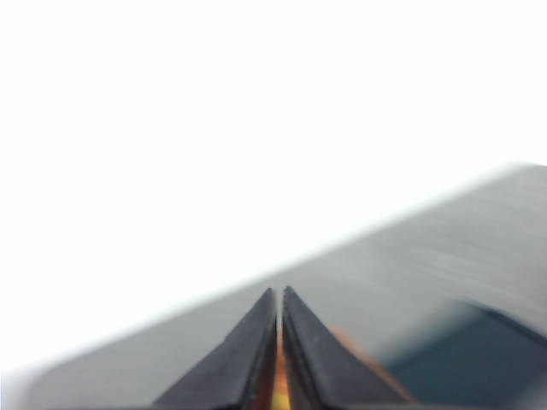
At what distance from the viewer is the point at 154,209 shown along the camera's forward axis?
2.400 feet

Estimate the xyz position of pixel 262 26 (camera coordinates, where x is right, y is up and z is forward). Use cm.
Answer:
(-3.2, 33.3, 72.2)

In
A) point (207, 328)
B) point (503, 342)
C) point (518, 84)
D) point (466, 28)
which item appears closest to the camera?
point (503, 342)

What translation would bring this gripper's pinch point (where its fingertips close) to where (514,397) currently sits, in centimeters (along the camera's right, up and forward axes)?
(29.2, -21.1, 36.1)

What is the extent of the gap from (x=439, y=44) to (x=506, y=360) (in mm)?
694

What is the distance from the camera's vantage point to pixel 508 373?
51.9 centimetres

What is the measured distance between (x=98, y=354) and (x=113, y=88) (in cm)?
47.9

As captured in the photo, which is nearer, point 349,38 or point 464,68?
point 349,38

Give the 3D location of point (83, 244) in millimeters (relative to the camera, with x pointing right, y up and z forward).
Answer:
(-348, -70, 690)

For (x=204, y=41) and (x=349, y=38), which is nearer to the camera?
(x=204, y=41)

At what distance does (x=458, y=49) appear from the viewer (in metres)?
0.934

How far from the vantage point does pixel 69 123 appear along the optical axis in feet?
2.053

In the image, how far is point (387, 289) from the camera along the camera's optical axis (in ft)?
2.394

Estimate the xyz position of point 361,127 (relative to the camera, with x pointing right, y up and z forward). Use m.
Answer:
(0.188, 0.179, 0.892)

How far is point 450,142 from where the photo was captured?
1.013 metres

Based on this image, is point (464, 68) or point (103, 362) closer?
point (103, 362)

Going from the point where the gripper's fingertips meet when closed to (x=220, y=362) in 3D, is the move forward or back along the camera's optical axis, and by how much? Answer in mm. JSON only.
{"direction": "back", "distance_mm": 43}

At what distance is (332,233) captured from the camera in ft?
3.110

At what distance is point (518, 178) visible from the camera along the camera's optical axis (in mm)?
1051

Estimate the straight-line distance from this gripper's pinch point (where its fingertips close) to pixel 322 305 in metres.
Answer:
0.626

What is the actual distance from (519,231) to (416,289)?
29.1cm

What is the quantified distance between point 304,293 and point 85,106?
51.3 cm

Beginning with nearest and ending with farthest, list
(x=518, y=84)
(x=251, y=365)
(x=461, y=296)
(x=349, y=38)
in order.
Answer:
(x=251, y=365) → (x=461, y=296) → (x=349, y=38) → (x=518, y=84)

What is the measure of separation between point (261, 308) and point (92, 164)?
25.31 inches

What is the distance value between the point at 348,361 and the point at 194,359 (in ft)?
2.088

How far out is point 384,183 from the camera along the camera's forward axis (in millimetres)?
974

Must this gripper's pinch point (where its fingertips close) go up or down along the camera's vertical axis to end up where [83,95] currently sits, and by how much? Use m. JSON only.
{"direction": "up", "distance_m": 0.206}
